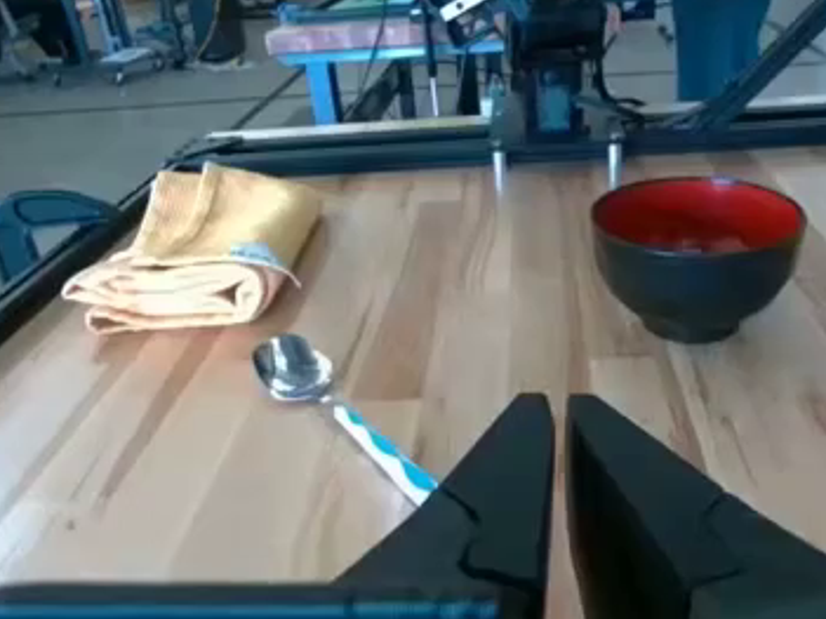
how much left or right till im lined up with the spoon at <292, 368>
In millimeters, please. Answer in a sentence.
The left/right displacement of the spoon at <292, 368> relative to the tool tip is 123mm to the left.
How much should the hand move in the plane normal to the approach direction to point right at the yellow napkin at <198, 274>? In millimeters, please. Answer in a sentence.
The sideways and vertical offset from the gripper's axis to the yellow napkin at <198, 274> is 194mm to the left and 86mm down.
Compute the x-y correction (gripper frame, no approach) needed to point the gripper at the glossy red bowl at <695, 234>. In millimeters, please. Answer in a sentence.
Aligning the claw with the glossy red bowl at <695, 234> in the gripper's frame takes 107mm to the right and 65mm down.
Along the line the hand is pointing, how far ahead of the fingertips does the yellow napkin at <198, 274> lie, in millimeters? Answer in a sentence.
Counting only the direction the gripper points, the yellow napkin at <198, 274> is ahead of the jaw tips by 341mm.
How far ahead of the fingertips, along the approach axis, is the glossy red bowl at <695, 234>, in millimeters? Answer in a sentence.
Measured along the approach axis, the fingertips are short of the glossy red bowl at <695, 234> by 354mm.
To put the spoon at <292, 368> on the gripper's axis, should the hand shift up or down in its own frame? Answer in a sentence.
In the end effector's frame, the vertical direction toward the spoon at <292, 368> is down.
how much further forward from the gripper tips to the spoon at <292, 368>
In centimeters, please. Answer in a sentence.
Depth-wise, along the approach, the spoon at <292, 368> lies in front of the fingers by 28cm.
